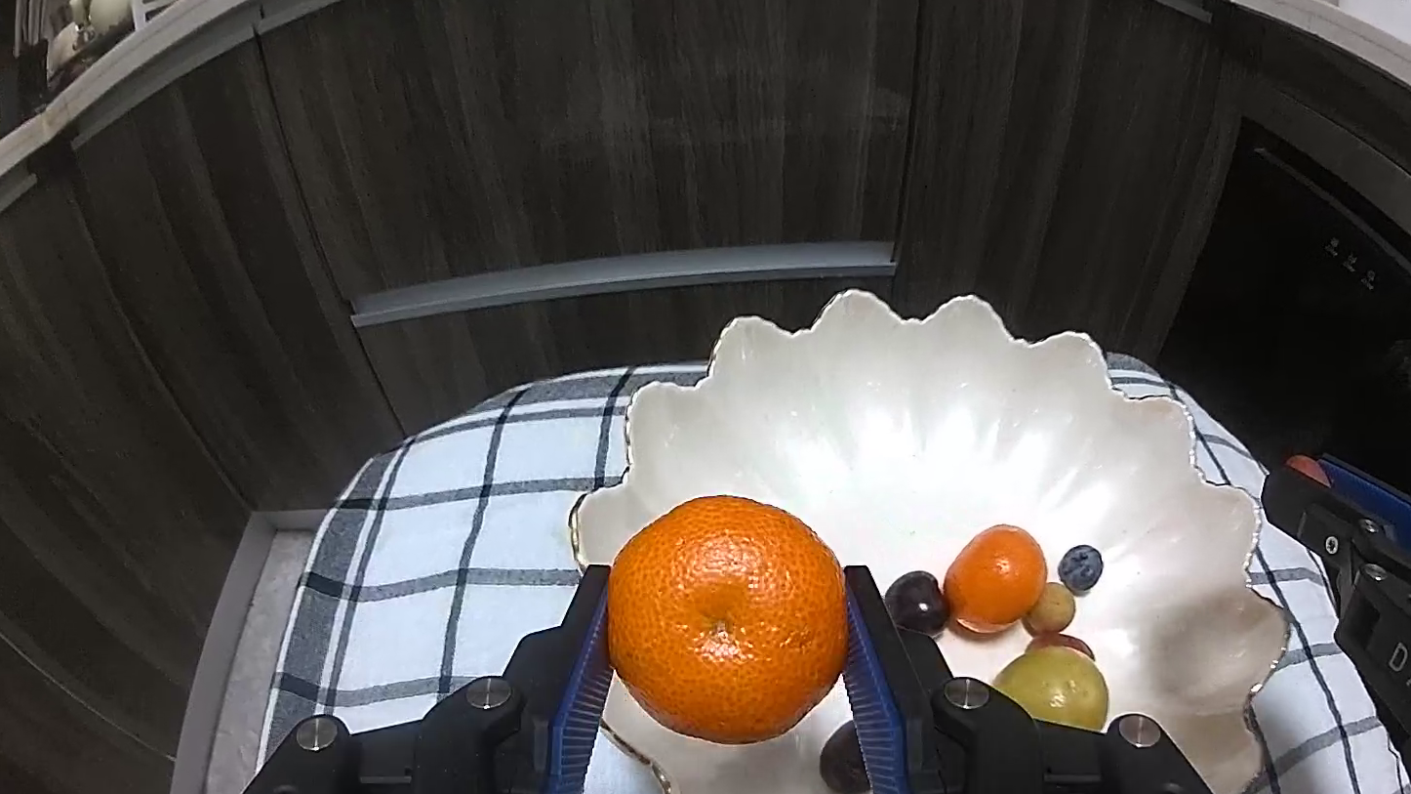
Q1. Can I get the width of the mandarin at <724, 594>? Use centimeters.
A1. 4.1 centimeters

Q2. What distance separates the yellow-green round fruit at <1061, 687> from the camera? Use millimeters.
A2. 165 millimeters

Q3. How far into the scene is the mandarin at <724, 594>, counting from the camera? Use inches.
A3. 3.7 inches

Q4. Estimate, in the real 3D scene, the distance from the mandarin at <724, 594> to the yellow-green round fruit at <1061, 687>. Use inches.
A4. 5.8 inches

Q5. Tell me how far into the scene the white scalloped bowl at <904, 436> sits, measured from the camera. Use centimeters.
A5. 29.4 centimeters

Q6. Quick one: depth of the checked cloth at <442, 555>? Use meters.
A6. 0.262 meters

